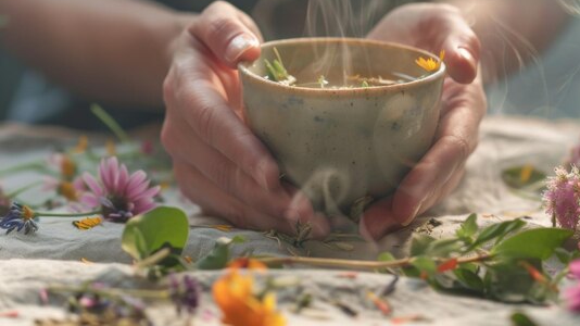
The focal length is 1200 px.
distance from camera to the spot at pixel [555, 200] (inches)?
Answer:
About 26.2 inches
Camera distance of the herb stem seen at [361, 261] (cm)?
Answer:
About 64.7 centimetres
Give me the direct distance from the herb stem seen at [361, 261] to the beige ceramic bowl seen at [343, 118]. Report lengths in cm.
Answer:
About 7.8 centimetres
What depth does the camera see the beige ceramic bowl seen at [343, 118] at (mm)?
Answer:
About 642 millimetres
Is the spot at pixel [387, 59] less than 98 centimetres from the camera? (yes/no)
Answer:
Yes
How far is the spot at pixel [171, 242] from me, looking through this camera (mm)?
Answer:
About 634 millimetres
